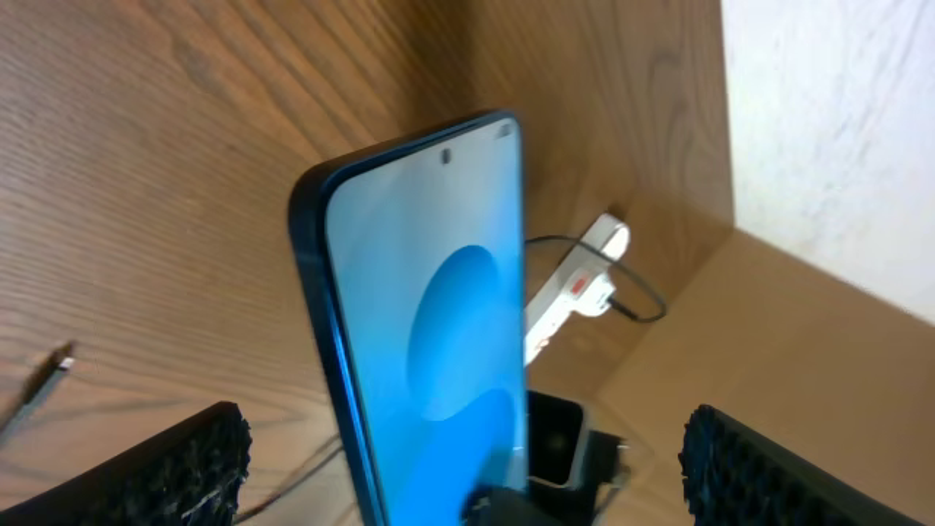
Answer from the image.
[request] Which side of the power strip seen at x=576, y=291 is the phone seen at x=406, y=209 on in the image, left or right?
[reply] Left.
[request] The power strip seen at x=576, y=291 doesn't move, so does the phone seen at x=406, y=209 have to travel farther from the camera or closer to the camera to get to it?
[reply] Farther.
[request] Does the power strip seen at x=576, y=291 need to move down or up in the image so that it reaches the phone seen at x=406, y=209?
[reply] Up.
